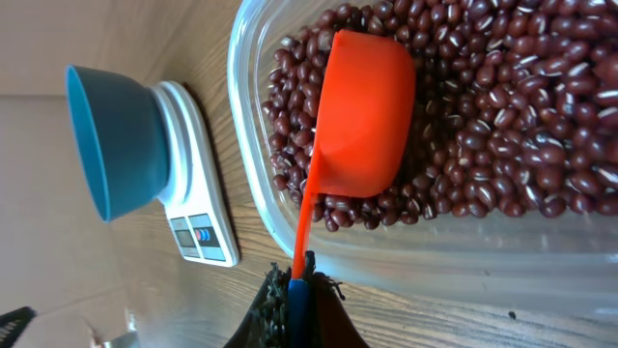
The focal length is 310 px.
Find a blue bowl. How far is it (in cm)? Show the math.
Location: (117, 120)
Endpoints: (104, 72), (138, 207)
Size in pixels = sqrt((138 - 104)^2 + (207 - 72)^2) = 139 px
True size ≈ 13.6 cm
Depth = focal length * true size / size in pixels = 310 * 13.6 / 139 = 30.3 cm
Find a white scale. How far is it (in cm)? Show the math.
Location: (189, 197)
Endpoints: (161, 83), (208, 263)
Size in pixels = sqrt((208 - 161)^2 + (263 - 83)^2) = 186 px
True size ≈ 21.1 cm
Depth = focal length * true size / size in pixels = 310 * 21.1 / 186 = 35.2 cm
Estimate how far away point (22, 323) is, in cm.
36.1
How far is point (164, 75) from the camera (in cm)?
41.3
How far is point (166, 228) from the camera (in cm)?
52.6
